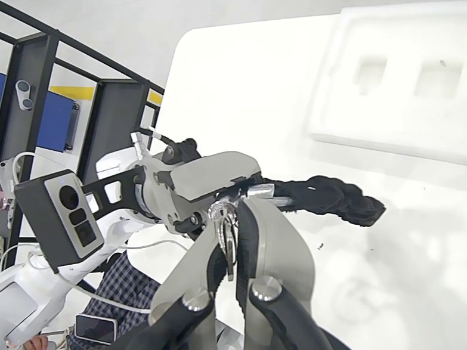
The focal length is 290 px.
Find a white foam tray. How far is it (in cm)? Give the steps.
Pixel: (458, 12)
Endpoints: (437, 160), (464, 2)
Size in pixels = sqrt((464 - 437)**2 + (160 - 2)**2) = 160 px
Physical size ~ 20.9 cm
Depth = focal length * physical size / size in pixels = 290 * 20.9 / 160 = 37.9 cm
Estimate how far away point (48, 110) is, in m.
1.843
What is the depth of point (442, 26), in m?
0.361
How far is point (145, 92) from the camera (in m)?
1.055
